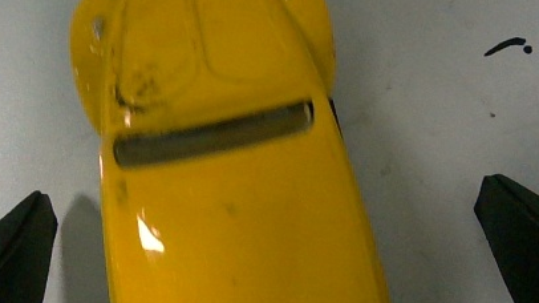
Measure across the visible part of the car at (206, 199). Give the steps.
Actual span ≈ 3.9 cm
Opposite edges: (102, 225), (350, 164)
Span in pixels = √((350 - 102)² + (225 - 164)²) = 255 px
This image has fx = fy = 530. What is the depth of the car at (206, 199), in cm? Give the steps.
Depth = focal length · actual span / span in pixels = 530 · 3.9 / 255 = 8.1 cm
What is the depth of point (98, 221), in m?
0.106
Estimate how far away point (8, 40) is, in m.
0.111
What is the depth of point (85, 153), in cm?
10.7
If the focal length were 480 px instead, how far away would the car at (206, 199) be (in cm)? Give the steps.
Depth = focal length · actual span / span in pixels = 480 · 3.9 / 255 = 7.3 cm
